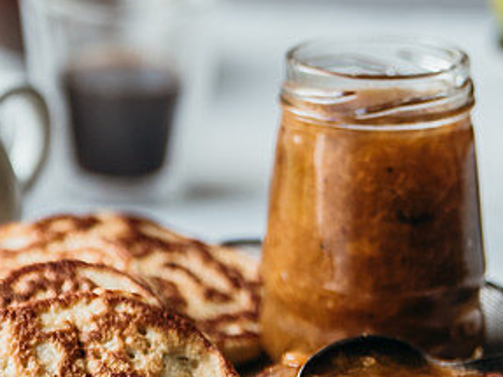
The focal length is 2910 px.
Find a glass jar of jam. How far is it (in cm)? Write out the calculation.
Pixel: (374, 200)
Endpoints: (370, 328), (377, 42)
Apparent size = sqrt((377 - 370)**2 + (328 - 42)**2) = 286 px
Real size ~ 9.3 cm
Distance from the camera = focal length * real size / apparent size = 2910 * 9.3 / 286 = 94.6 cm
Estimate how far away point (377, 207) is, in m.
0.94
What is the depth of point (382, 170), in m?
0.94
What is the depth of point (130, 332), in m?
0.90
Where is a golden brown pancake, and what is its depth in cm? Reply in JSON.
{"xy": [92, 242], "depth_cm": 99.2}
